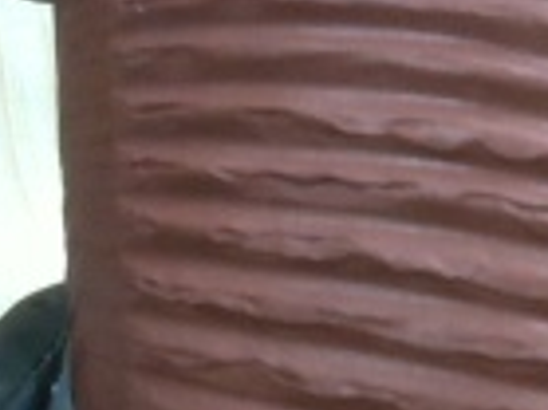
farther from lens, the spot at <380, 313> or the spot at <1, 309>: The spot at <1, 309>.
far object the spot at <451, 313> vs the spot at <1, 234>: The spot at <1, 234>.
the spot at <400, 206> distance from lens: 1.9 in.
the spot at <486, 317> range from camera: 1.8 in.
